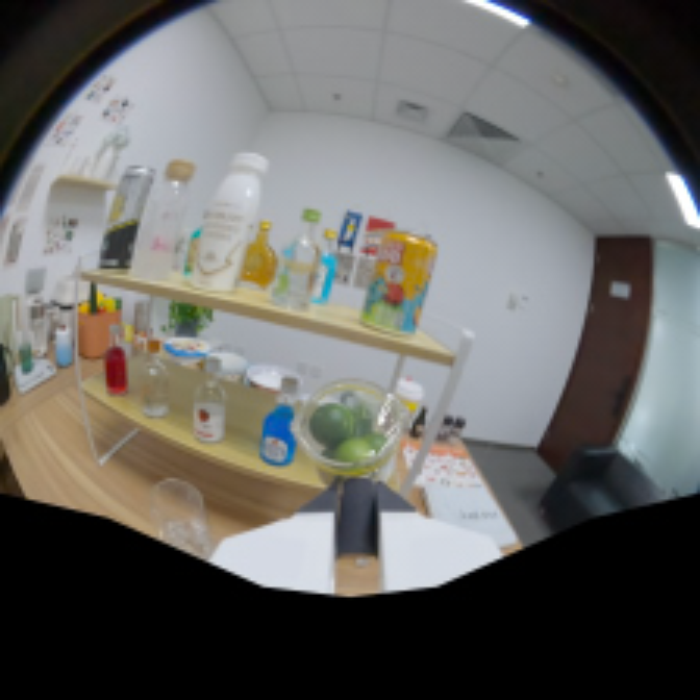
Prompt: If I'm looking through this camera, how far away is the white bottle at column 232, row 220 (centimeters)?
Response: Approximately 21.6 centimeters.

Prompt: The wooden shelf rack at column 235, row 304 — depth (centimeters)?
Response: Looks like 21.8 centimeters.

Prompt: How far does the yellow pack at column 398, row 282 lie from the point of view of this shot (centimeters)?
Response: About 22.6 centimeters.

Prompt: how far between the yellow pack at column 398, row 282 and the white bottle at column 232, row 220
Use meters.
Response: Around 0.163 meters, point to point.

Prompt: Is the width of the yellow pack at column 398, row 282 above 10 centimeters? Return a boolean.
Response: False

